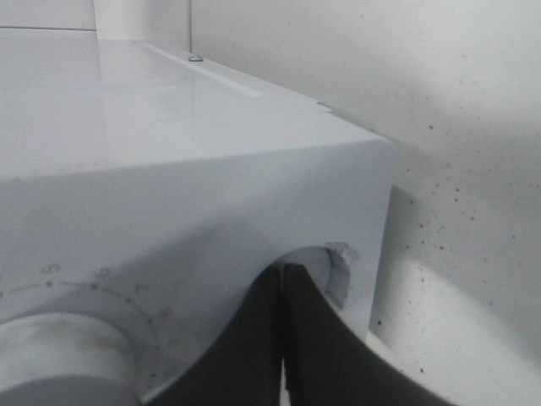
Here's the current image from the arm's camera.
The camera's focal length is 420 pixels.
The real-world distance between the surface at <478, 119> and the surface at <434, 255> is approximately 1.6 inches.
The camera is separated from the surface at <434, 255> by 5.0 inches.
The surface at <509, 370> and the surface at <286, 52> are 6.0 inches apart.
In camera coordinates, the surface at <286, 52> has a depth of 7.9 inches.
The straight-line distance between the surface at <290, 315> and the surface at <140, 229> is 1.4 inches.
